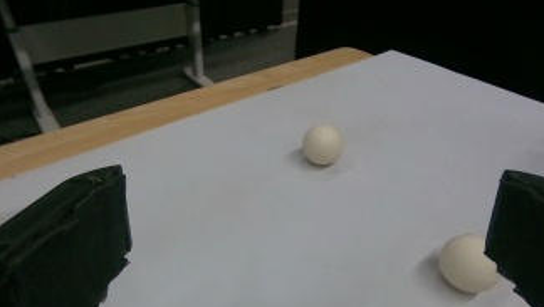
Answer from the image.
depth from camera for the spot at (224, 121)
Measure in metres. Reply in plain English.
The z-distance from the camera to the spot at (224, 121) is 0.433 m.
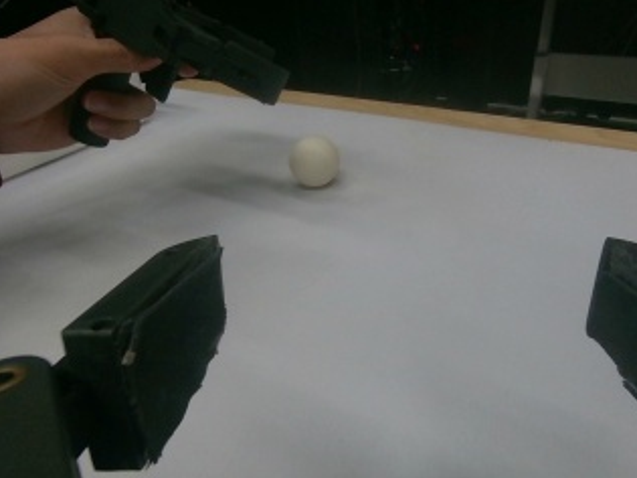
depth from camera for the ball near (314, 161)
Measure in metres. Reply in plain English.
The z-distance from the camera to the ball near (314, 161) is 0.329 m.
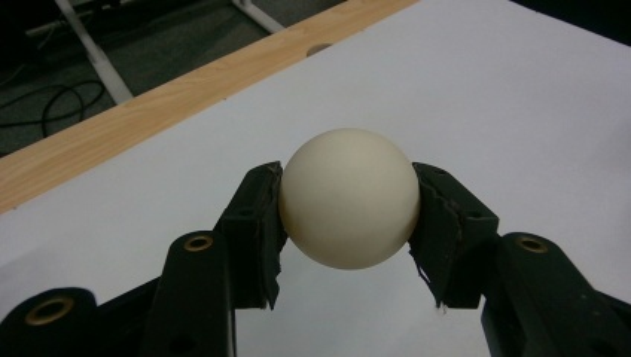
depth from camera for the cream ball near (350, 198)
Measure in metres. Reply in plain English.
The z-distance from the camera to the cream ball near (350, 198) is 0.071 m.
